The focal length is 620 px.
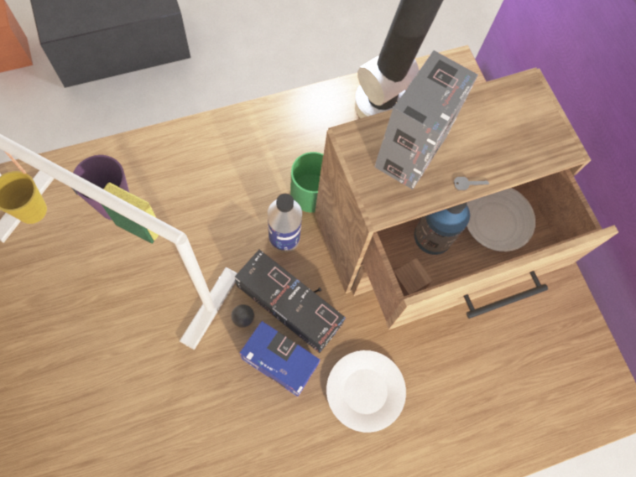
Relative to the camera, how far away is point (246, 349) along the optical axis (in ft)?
3.468

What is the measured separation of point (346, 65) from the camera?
237.0 centimetres

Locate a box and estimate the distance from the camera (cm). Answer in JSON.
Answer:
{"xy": [289, 300], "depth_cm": 110.0}

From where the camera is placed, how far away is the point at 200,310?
113.8cm

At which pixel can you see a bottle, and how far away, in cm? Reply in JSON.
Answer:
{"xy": [284, 223], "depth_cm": 107.0}

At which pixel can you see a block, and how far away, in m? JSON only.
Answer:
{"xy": [412, 277], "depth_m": 0.968}

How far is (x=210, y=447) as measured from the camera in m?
1.070

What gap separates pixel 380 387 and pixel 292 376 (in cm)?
17.5

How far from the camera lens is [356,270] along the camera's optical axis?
3.413 ft

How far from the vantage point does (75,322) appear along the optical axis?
1.130 m

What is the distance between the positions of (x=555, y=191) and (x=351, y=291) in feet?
1.324

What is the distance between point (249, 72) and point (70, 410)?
1570 mm

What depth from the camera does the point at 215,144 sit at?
4.167ft

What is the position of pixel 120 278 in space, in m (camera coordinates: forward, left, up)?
(1.162, 0.370, -0.075)

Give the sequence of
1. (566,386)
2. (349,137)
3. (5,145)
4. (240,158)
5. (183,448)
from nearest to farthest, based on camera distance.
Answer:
1. (5,145)
2. (349,137)
3. (183,448)
4. (566,386)
5. (240,158)

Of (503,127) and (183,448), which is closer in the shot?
(503,127)

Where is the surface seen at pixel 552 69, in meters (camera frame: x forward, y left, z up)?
(1.204, -0.459, 0.330)

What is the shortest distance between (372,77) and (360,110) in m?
0.115

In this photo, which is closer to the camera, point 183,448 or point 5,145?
point 5,145

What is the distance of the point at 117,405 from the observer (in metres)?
1.085

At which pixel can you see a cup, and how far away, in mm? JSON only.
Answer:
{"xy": [17, 195], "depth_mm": 969}
